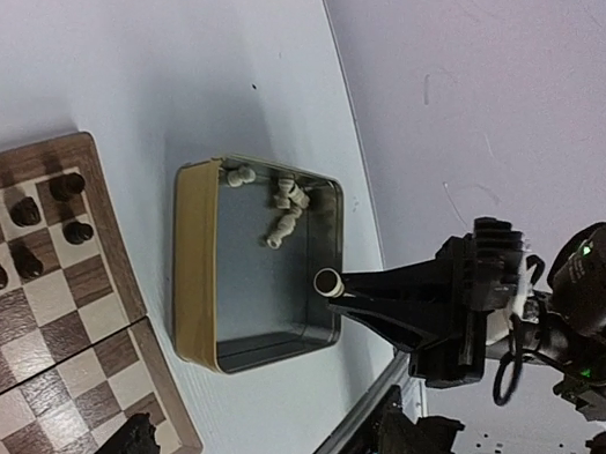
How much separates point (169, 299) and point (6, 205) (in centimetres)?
16.2

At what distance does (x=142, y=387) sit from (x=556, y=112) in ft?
1.86

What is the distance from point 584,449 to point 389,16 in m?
0.69

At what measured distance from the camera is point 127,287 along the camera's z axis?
26.5cm

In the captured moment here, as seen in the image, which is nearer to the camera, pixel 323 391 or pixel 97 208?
pixel 97 208

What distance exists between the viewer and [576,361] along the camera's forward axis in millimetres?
242

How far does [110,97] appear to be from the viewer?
280 mm

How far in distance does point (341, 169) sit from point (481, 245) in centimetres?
37.7

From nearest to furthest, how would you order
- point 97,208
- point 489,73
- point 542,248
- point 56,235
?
point 56,235 → point 97,208 → point 489,73 → point 542,248

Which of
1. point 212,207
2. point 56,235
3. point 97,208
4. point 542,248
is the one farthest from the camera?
point 542,248

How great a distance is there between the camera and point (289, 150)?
45.7cm

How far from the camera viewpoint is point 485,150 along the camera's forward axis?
0.52m

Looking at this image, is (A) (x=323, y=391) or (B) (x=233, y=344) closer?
(B) (x=233, y=344)

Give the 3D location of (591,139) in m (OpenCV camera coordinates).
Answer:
(0.386, -0.116, 0.422)

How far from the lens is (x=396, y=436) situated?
83 millimetres

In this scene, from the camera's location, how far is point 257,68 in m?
0.42

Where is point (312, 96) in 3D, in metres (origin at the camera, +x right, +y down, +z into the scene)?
(0.014, -0.171, 0.498)

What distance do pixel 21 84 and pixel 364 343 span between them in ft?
1.80

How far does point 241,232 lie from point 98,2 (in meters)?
0.26

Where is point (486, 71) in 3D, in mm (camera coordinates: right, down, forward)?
(255, -213, 476)

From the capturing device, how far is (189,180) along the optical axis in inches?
12.63

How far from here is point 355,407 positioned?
0.56m

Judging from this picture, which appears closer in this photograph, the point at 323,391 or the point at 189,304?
the point at 189,304
